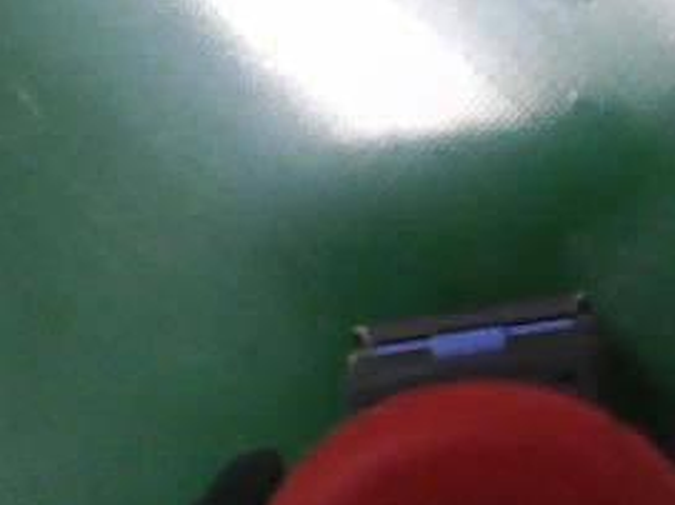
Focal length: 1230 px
The camera is separated from the point at 566,256 by 6.8in.
The camera sees the point at 476,283 at a depth of 6.8in.
From where the picture was taken, the point at 546,288 is about 6.8in away.
The point at 246,421 lies at roughly 7.0in from the camera.
From the point at 138,296 to the point at 476,283 it is 1.9in.
